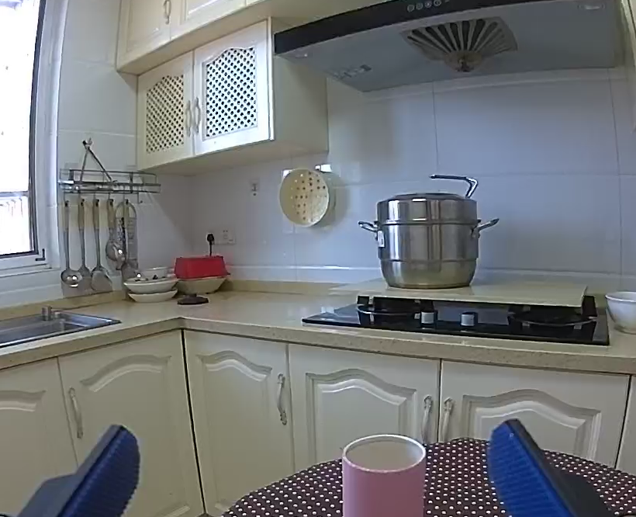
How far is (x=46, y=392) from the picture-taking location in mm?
997

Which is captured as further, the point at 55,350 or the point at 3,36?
the point at 3,36

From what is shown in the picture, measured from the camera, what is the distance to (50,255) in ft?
5.152

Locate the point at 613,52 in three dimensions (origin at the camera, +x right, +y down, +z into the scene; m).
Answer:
(0.799, -0.576, 1.026)

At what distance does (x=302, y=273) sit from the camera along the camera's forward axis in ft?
5.746

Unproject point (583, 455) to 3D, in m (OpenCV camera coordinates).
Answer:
(0.532, 0.379, 0.780)

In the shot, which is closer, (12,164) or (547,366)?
(547,366)

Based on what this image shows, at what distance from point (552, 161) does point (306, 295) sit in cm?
93.5

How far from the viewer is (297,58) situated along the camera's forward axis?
4.195ft

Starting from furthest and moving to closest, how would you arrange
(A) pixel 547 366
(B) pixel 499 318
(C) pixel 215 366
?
(C) pixel 215 366
(B) pixel 499 318
(A) pixel 547 366

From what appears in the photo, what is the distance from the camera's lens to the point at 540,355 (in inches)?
32.38

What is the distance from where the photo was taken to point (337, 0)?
1.322 m

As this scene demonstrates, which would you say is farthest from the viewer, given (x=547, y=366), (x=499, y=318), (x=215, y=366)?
(x=215, y=366)

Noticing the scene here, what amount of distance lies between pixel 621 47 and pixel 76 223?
6.197ft

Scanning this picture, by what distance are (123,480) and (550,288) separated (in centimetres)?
126.0

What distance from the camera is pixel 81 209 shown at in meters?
1.636

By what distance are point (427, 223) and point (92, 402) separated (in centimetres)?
97.6

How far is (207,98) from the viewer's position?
1.600 metres

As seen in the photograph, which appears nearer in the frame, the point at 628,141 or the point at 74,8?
the point at 628,141

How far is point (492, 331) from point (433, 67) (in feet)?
2.671

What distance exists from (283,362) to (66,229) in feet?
3.311

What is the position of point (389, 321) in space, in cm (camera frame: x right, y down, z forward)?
(17.1, 14.9, 112.1)

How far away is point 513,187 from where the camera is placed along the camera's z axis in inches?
52.58
